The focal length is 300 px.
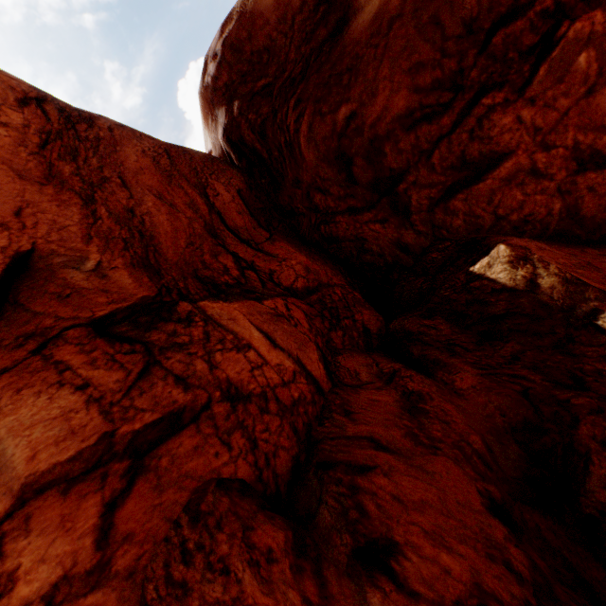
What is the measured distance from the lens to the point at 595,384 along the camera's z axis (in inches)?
188

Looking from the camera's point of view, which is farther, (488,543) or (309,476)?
(309,476)

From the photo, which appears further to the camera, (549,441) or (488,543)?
(549,441)

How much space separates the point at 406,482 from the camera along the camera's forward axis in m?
3.44

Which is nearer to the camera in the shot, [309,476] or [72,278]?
[309,476]

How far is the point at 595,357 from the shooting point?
515cm

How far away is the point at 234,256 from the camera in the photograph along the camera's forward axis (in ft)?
25.3

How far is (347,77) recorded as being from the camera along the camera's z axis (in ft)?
27.1

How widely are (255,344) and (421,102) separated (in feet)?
23.1

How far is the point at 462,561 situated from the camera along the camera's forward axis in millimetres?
2723

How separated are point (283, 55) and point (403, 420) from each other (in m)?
11.2

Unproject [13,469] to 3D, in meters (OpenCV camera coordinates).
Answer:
(-3.11, 1.78, 3.25)

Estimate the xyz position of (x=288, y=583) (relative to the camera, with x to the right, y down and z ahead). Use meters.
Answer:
(-0.13, 2.46, 2.65)

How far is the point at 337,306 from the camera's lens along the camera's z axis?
8.66 meters

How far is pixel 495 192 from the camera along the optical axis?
755 cm

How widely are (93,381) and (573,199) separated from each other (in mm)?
10213

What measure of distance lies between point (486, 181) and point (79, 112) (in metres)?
10.7

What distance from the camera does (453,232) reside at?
8.58 m

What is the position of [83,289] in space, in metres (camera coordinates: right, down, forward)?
(-3.79, -0.24, 5.23)

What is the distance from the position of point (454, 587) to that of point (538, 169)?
8.09m

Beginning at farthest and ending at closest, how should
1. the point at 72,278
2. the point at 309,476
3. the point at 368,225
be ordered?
the point at 368,225, the point at 72,278, the point at 309,476

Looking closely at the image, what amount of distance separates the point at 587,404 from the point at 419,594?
3851 mm

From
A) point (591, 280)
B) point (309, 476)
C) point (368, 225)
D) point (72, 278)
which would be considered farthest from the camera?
point (368, 225)
